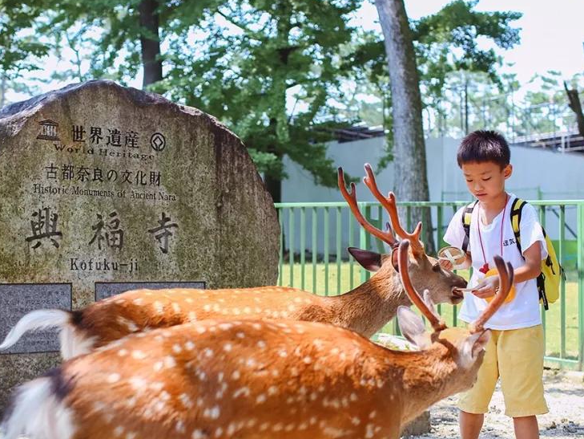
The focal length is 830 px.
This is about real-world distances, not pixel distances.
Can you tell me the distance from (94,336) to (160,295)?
37 cm

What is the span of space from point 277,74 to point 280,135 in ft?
4.12

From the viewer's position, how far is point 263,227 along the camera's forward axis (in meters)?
5.73

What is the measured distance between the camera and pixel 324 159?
18.3 m

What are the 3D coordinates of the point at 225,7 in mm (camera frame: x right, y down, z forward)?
(-1424, -4529, 17877)

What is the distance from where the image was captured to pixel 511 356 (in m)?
3.83

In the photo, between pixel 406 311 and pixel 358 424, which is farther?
pixel 406 311

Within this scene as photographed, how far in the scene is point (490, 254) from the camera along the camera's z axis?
3.91 meters

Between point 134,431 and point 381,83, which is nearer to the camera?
point 134,431

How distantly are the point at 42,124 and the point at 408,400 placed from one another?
306 cm

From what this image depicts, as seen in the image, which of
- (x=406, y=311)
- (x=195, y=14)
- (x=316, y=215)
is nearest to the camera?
(x=406, y=311)

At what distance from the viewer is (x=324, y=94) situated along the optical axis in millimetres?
17692

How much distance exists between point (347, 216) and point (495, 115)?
4525 centimetres

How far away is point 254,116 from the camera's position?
16984 mm

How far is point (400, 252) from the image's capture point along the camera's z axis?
311 cm

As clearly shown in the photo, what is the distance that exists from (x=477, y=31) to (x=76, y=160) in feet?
42.6

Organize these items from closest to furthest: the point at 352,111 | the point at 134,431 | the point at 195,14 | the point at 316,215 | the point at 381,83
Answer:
the point at 134,431
the point at 316,215
the point at 195,14
the point at 381,83
the point at 352,111

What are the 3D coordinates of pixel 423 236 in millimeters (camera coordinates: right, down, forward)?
(1467, 188, 9319)

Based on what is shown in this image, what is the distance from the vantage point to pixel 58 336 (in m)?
4.93

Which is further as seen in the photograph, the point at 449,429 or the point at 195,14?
the point at 195,14

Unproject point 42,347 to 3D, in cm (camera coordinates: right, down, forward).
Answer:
(-148, 76, 492)

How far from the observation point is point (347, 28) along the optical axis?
697 inches

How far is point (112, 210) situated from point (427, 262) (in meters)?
2.02
